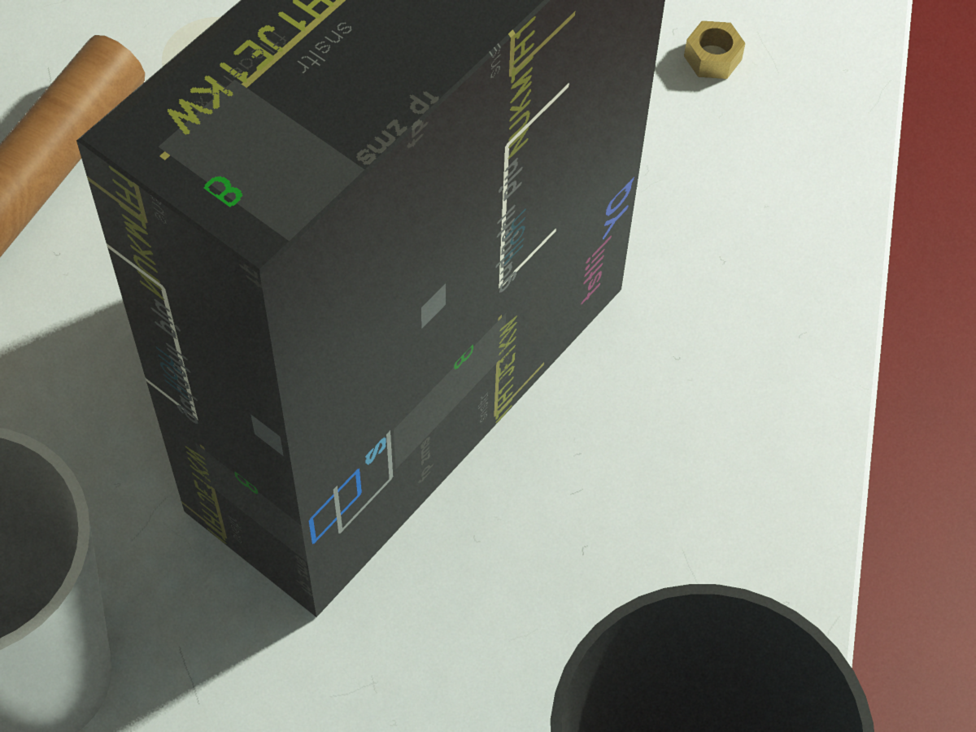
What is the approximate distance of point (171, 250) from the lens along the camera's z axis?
0.436m

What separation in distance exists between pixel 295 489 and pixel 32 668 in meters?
0.085

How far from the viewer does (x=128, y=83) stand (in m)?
0.668

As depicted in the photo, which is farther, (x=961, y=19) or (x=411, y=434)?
(x=961, y=19)

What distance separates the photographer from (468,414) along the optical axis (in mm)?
588

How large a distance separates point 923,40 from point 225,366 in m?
1.515

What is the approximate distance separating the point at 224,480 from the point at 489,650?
10.3 centimetres

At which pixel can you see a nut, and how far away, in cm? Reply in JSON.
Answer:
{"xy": [716, 37], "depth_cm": 69.9}

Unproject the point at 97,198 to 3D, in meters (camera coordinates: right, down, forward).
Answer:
(-0.095, -0.041, 0.445)

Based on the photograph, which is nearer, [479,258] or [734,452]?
[479,258]

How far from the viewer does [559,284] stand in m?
0.586

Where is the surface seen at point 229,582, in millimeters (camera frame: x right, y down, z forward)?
(-83, 70, 589)

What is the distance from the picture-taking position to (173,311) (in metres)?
0.466

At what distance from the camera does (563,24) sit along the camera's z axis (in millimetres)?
466

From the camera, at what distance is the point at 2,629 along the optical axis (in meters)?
0.575

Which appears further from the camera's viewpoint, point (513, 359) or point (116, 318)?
point (116, 318)

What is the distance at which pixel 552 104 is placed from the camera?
492mm

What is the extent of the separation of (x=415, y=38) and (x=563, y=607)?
0.216 metres
